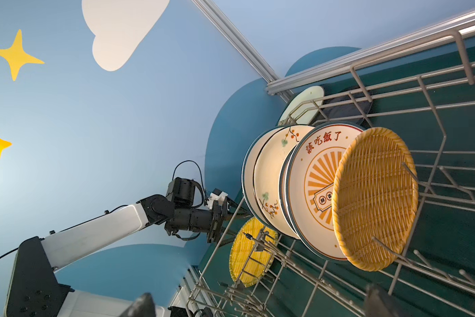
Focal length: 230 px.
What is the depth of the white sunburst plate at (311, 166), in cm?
32.2
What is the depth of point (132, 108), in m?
0.688
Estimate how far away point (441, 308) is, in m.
0.288
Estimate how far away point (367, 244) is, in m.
0.300
